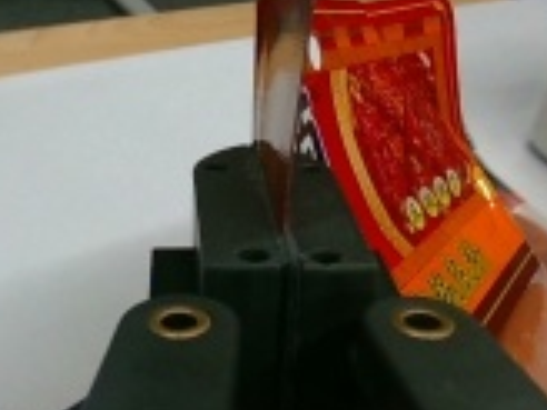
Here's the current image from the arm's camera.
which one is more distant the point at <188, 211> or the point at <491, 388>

the point at <188, 211>

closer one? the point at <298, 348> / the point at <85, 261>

the point at <298, 348>

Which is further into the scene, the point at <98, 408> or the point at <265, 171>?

the point at <265, 171>

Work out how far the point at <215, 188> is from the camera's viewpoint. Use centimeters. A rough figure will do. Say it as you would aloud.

eleven centimetres

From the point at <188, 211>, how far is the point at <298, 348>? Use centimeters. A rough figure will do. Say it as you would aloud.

twenty-five centimetres

